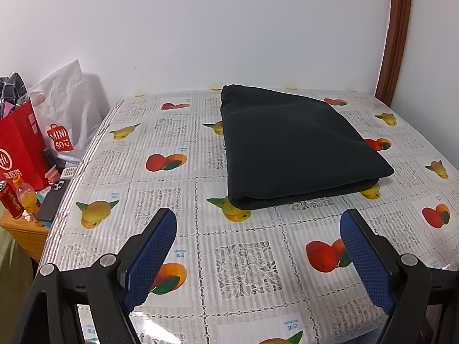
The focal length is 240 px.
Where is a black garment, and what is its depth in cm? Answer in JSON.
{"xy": [291, 148], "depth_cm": 40.2}
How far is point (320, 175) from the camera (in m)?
0.367
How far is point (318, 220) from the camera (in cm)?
35.2
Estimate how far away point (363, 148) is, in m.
0.405
